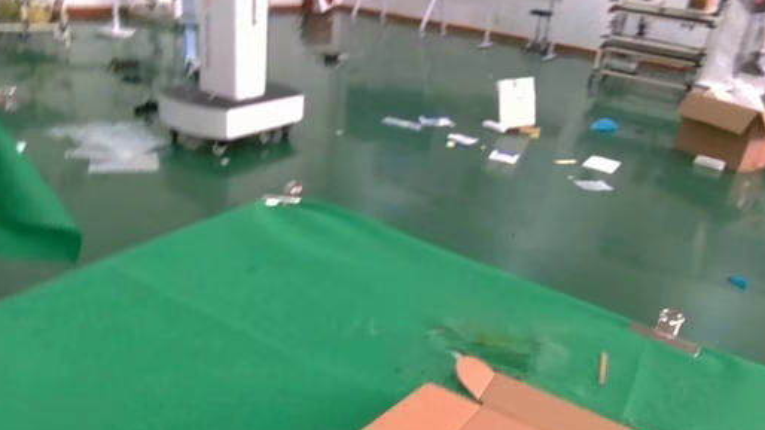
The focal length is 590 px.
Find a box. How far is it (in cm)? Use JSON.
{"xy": [735, 134], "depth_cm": 364.5}
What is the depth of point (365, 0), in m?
7.851
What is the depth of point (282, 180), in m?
2.867
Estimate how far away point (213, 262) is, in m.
0.670
